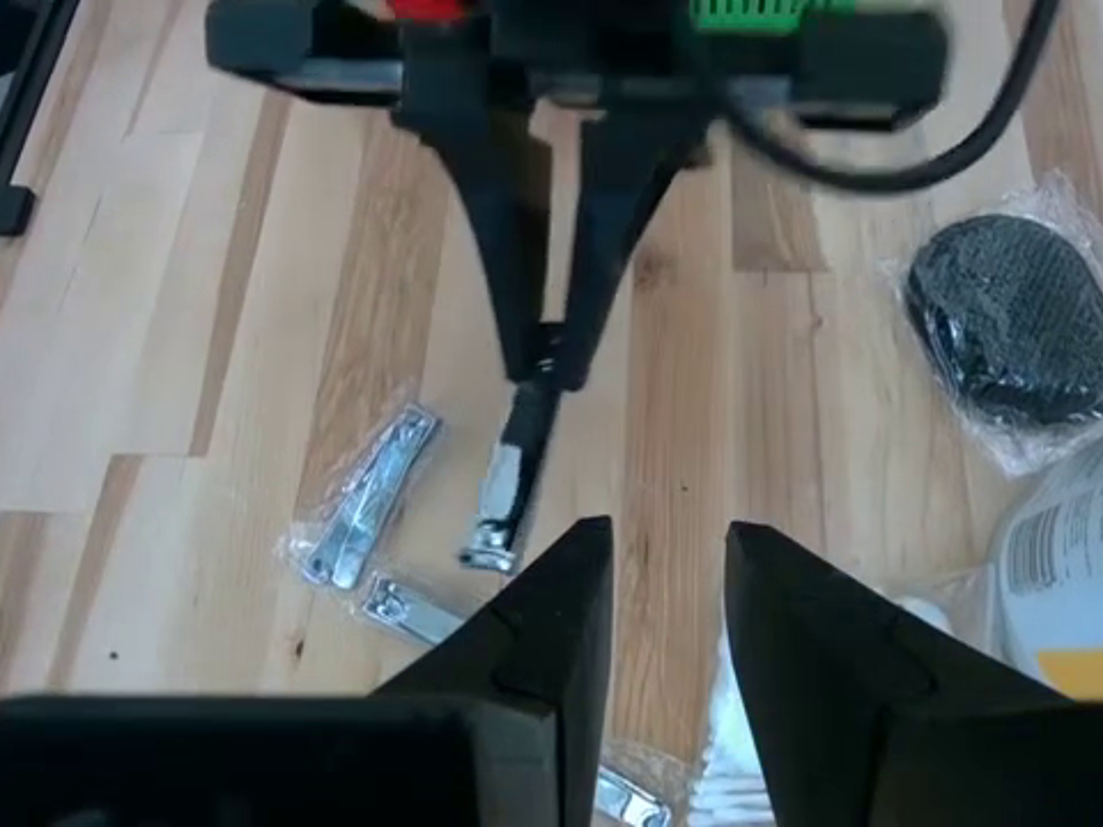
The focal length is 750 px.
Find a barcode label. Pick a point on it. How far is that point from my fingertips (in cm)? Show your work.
Where the fingertips would meet: at (673, 543), depth ≈ 10.9 cm
Barcode label: at (1028, 543), depth ≈ 23.7 cm
Forward = object depth - fingertip depth = 23.7 - 10.9 = 12.8 cm
Right of the fingertips ≈ 12.7 cm
Down from the fingertips ≈ 2.2 cm
Distance = √(forward² + right² + down²) = √(12.8² + 12.7² + 2.2²) = 18.2 cm
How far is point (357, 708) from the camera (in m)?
0.04
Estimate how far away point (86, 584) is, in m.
0.30
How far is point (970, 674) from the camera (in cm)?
6.2
